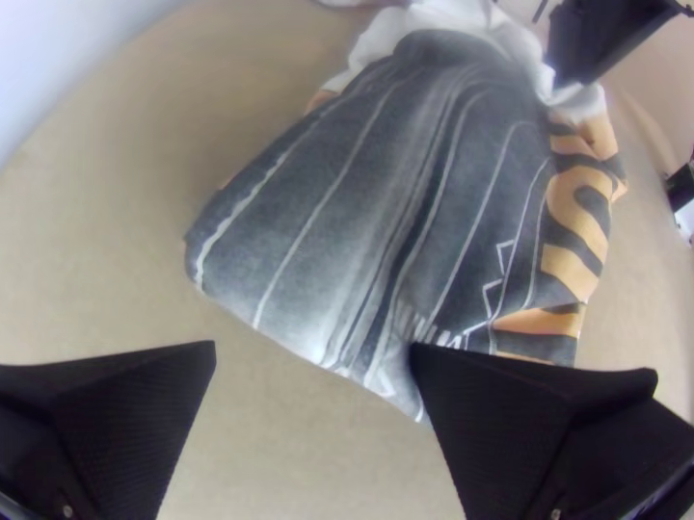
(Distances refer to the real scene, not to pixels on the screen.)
The vector from pixel (375, 15) to pixel (307, 306) has a length of 33cm.
As the crow flies, pixel (373, 74) to pixel (507, 270) is 12cm.
Comparing pixel (375, 15) and pixel (459, 475), the smaller distance from the camera belongs to pixel (459, 475).
Seen from the camera, pixel (260, 10) lies at a depth of 27cm.
